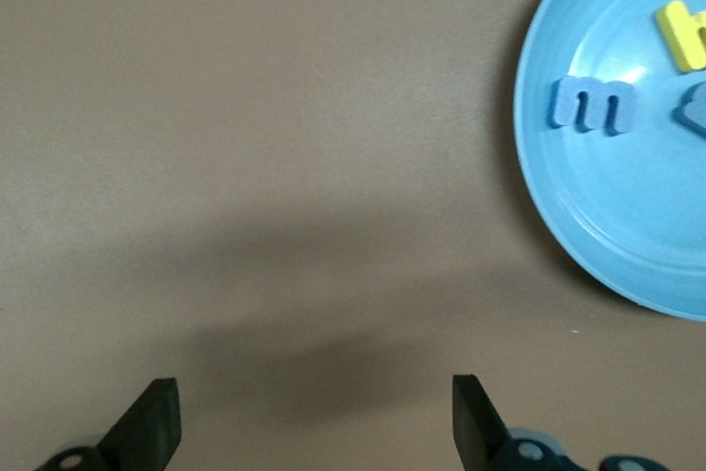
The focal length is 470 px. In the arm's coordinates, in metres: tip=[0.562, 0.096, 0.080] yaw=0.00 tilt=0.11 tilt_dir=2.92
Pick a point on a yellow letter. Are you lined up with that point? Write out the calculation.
Yellow letter: pixel (693, 34)
Spot straight below the gripper: (342, 310)
Gap right in the image ≈ 0.164 m
Gap up in the image ≈ 0.135 m
Image right, in the arm's axes = (cos(yaw), sin(yaw)) = (cos(0.00), sin(0.00)) = (1.000, 0.000)
Image up, in the arm's axes = (-sin(yaw), cos(yaw)) = (0.000, 1.000)
Move = gap right · image right + gap up · image up = 0.164 · (1.000, 0.000) + 0.135 · (0.000, 1.000) = (0.164, 0.135) m
Target = tip + move = (0.562, 0.096) + (0.164, 0.135) = (0.726, 0.231) m
Distance to move = √(0.164² + 0.135²) = 0.212 m
Lined up (within 0.02 m)? 0.212 ≥ 0.02, so no
